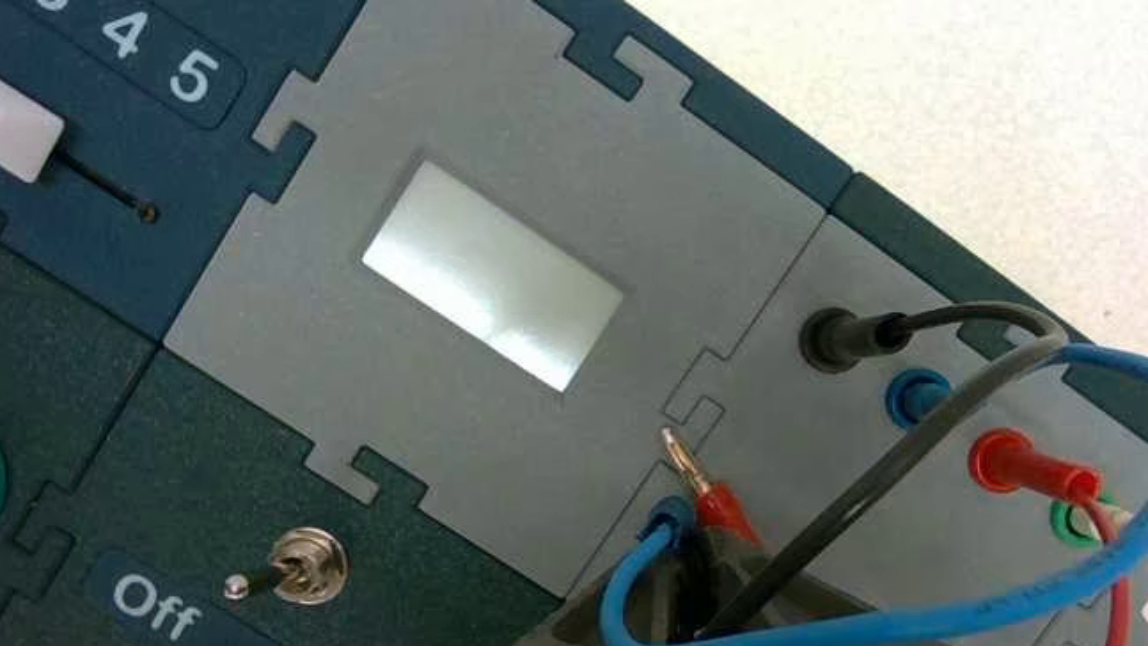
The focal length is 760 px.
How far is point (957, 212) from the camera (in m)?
0.241
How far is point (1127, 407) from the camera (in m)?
0.163
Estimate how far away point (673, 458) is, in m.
0.159
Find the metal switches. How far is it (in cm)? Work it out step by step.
Pixel: (311, 567)
Edge pixels: (285, 601), (291, 530)
Span in the image = √((291 − 285)² + (601 − 530)²) = 71 px
Real span ≈ 1.5 cm
Depth = focal length × real span ÷ span in the image = 760 × 1.5 ÷ 71 = 16.1 cm
